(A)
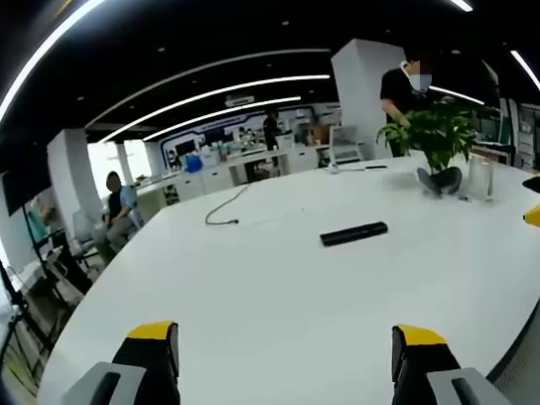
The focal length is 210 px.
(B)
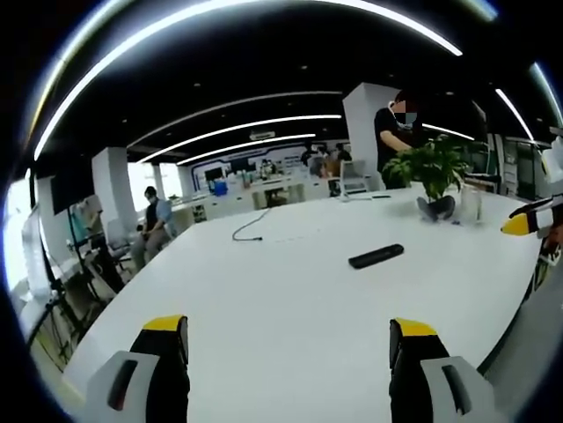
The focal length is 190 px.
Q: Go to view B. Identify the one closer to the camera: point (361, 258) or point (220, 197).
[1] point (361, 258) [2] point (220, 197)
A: [1] point (361, 258)
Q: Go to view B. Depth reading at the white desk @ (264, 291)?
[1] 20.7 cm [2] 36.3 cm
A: [2] 36.3 cm
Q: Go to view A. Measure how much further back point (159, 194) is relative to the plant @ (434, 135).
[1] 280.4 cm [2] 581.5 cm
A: [1] 280.4 cm
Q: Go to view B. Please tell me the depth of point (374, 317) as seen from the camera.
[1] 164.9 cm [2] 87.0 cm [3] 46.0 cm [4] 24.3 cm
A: [4] 24.3 cm
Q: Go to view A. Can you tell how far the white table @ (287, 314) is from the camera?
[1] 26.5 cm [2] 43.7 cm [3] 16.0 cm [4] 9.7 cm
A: [1] 26.5 cm
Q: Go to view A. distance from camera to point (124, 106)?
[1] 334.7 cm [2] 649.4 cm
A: [1] 334.7 cm
